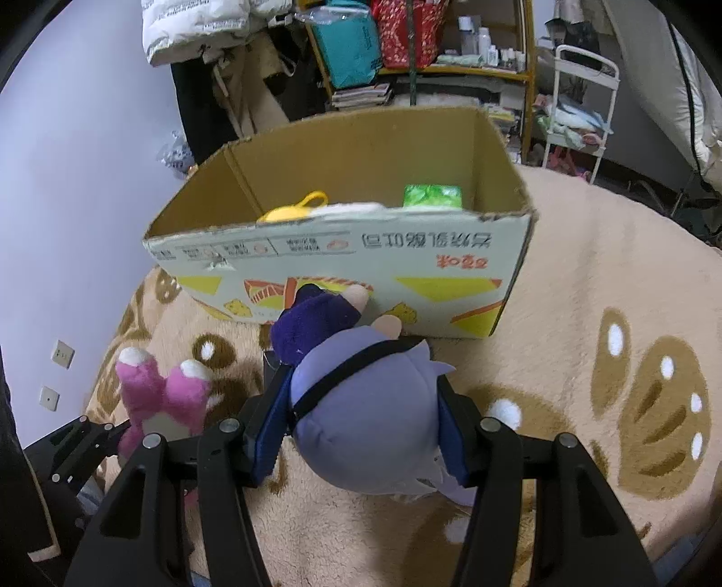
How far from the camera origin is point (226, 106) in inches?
27.38

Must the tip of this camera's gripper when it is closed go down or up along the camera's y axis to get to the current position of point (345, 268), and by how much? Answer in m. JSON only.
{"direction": "up", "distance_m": 0.052}

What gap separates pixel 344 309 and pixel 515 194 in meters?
0.098

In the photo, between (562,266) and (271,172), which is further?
(271,172)

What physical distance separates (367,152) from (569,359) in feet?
0.779

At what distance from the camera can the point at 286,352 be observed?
0.113 meters

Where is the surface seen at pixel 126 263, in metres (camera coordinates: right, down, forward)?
(-0.921, -0.143, 0.806)

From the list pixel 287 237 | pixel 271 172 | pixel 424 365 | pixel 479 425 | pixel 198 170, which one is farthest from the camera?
pixel 271 172

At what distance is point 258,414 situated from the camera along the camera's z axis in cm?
8.1

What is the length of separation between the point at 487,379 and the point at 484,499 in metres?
0.141

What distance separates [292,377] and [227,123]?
100.4cm

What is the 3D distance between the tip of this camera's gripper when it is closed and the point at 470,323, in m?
0.081

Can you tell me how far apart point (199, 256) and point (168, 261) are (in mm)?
39

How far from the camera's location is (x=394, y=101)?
0.768m

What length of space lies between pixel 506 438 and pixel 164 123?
126.9 cm

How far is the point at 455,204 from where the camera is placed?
215 mm

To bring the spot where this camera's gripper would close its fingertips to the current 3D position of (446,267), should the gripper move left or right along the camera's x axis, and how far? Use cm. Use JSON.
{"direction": "right", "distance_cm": 4.0}

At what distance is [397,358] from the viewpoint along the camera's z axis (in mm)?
92

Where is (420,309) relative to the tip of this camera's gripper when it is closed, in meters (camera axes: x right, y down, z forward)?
(0.035, -0.031, 0.033)

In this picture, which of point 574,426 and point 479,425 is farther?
point 574,426

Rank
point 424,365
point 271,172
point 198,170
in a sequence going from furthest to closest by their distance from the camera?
point 271,172
point 198,170
point 424,365

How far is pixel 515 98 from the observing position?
0.633 metres

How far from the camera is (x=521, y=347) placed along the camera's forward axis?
179 mm

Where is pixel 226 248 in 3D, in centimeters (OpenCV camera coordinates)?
(-7.3, -2.8, 14.0)

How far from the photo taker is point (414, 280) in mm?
139

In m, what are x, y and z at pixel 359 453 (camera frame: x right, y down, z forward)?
(0.000, 0.049, 0.079)
